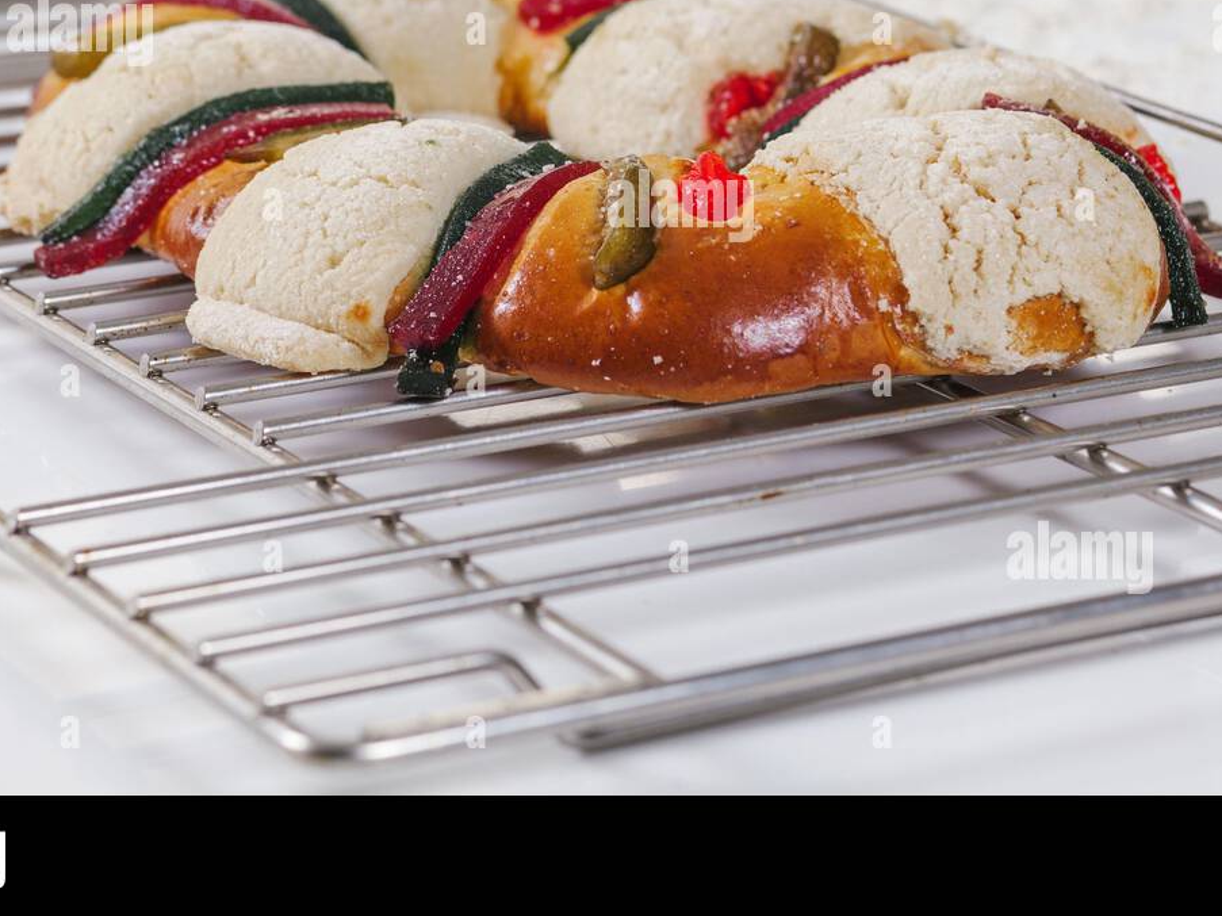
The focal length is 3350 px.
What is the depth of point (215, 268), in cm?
81.5
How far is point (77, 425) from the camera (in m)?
0.80
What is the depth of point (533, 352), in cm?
77.5
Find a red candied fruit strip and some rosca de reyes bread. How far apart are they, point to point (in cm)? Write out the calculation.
Red candied fruit strip: at (182, 173), depth ≈ 84.6 cm
Rosca de reyes bread: at (546, 237), depth ≈ 78.4 cm
Difference in the image plane ≈ 9.6 cm
Depth difference = 84.6 − 78.4 = 6.2 cm
Total distance = √(difference in the image plane² + depth difference²) = √(9.6² + 6.2²) = 11.4 cm
